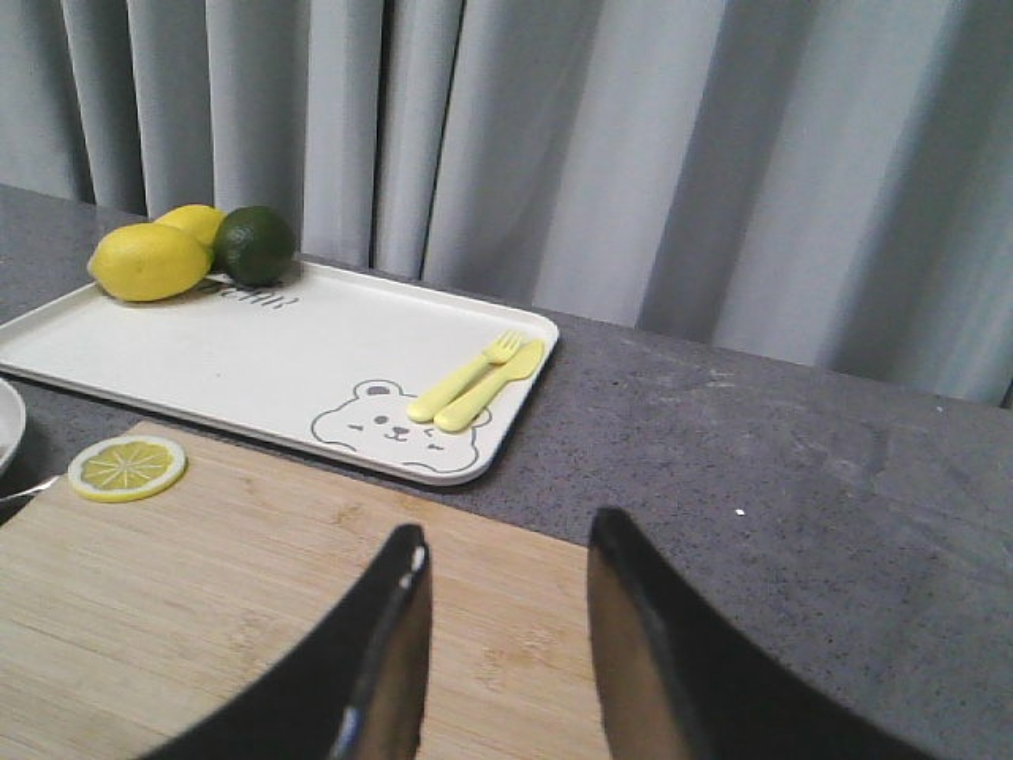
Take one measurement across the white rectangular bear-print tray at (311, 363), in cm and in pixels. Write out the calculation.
Actual span ≈ 37.1 cm
Opposite edges: (61, 297), (520, 408)
Span in the image = √((520 - 61)² + (408 - 297)²) = 472 px
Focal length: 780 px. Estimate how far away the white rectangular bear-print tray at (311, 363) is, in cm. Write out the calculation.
Depth = focal length · actual span / span in the image = 780 · 37.1 / 472 = 61.3 cm
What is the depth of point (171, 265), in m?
0.629
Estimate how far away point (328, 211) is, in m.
0.771
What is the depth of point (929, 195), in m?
0.665
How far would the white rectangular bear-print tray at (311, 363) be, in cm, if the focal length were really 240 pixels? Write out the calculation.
Depth = focal length · actual span / span in the image = 240 · 37.1 / 472 = 18.9 cm
